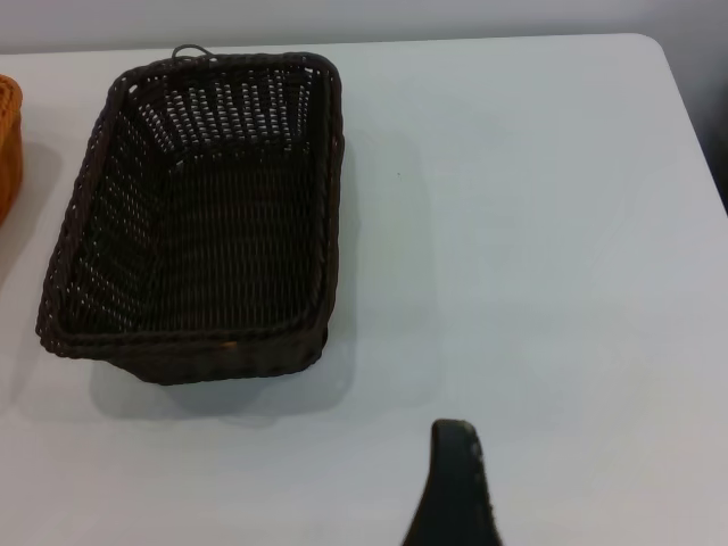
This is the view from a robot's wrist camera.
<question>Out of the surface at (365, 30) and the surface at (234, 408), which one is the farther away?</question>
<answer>The surface at (365, 30).</answer>
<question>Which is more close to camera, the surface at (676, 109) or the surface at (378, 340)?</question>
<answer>The surface at (378, 340).</answer>
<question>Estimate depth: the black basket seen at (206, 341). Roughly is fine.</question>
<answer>0.42 meters.</answer>
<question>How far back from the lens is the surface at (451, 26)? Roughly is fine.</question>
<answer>0.73 meters.</answer>
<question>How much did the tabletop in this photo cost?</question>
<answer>The photo can't tell.</answer>
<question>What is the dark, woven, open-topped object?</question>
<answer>A basket.</answer>
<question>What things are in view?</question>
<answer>A dark woven basket and part of an orange object are on a white table, with a black gripper finger at the bottom edge.</answer>
